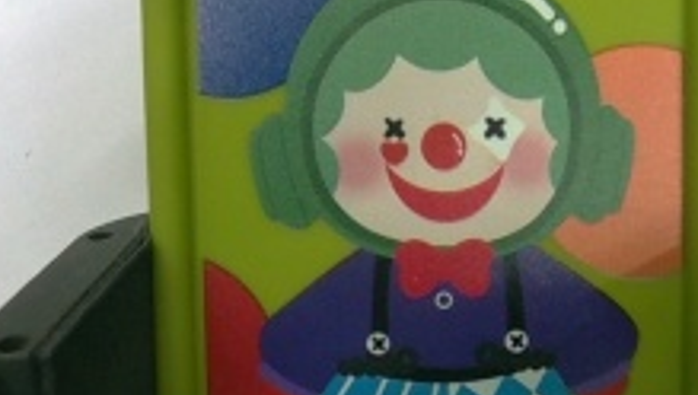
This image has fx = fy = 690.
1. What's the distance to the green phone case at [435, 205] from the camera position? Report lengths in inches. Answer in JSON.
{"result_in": 3.3}
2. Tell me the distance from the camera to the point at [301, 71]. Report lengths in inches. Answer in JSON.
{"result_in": 3.2}
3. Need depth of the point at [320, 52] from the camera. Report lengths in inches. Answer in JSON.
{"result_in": 3.2}
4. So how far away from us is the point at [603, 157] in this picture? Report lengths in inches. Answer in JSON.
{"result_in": 3.2}
